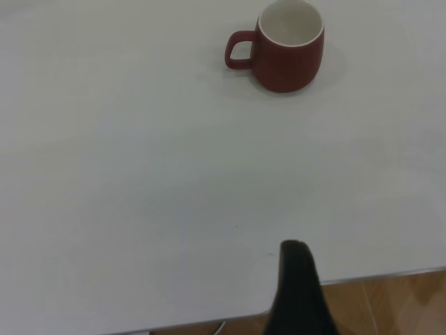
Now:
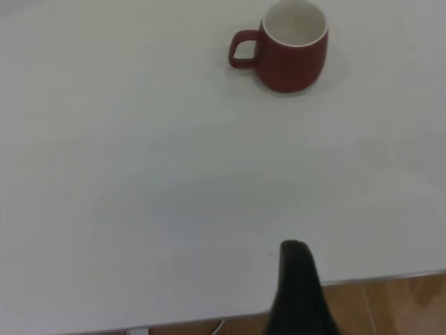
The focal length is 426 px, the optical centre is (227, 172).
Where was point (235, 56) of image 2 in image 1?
[232, 57]
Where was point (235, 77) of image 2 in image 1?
[231, 78]
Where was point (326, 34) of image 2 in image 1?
[322, 33]
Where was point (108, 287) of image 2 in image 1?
[107, 290]
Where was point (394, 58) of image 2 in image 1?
[391, 57]
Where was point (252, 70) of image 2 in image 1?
[249, 71]
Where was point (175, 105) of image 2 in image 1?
[172, 107]
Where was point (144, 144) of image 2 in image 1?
[141, 146]
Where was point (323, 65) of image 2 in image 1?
[320, 65]
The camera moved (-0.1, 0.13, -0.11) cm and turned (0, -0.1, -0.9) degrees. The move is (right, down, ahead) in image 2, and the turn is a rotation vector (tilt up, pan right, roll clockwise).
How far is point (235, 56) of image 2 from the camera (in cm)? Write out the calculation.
Match in image 1: (232, 57)
Lens distortion: small
With the camera's turn undone = (232, 57) rotated by (0, 0.1, 0.9) degrees = (235, 57)
Parallax in y = 57 − 56 = 1 px, too small to triangulate
Depth by eye ≈ 57.8 cm
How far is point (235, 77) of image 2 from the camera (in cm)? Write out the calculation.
Match in image 1: (231, 78)
Lens distortion: small
With the camera's turn undone = (231, 78) rotated by (0, 0.1, 0.9) degrees = (233, 78)
Parallax in x = 233 − 235 = -2 px, too small to triangulate
Depth by eye ≈ 56.1 cm
